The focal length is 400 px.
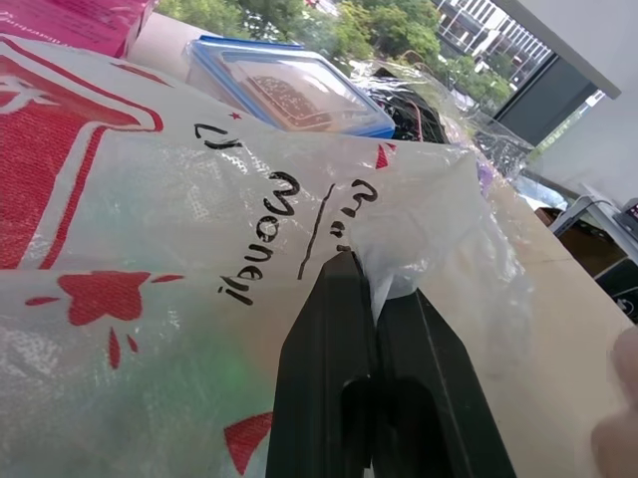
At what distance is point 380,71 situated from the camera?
1.806 ft

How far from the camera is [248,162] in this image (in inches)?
4.63

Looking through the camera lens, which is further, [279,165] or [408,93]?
[408,93]

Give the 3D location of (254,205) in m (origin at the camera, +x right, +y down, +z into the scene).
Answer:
(-0.018, -0.010, 0.113)

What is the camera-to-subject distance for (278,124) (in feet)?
0.945

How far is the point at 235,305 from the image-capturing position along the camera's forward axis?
0.334 ft

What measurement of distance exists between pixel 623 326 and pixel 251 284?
0.654 metres

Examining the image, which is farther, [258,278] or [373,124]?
[373,124]

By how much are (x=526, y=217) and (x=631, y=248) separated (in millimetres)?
632

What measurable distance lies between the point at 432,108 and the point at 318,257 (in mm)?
473

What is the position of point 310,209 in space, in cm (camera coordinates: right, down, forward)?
(-0.2, -0.9, 11.6)

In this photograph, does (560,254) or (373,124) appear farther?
(560,254)

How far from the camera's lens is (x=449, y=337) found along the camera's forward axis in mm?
68

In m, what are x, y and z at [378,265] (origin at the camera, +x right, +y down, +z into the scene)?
(0.012, 0.005, 0.079)

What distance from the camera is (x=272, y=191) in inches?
4.56

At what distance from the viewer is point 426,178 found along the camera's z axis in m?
0.114

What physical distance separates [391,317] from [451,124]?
0.566 m

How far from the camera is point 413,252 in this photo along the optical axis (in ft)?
0.266

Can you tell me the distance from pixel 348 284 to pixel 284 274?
3.4 centimetres

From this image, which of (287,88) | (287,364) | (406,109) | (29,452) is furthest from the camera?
(406,109)

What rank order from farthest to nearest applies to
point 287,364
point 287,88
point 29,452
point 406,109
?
1. point 406,109
2. point 287,88
3. point 29,452
4. point 287,364

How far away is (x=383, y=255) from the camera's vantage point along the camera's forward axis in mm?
81

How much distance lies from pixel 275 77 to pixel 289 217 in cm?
26.5
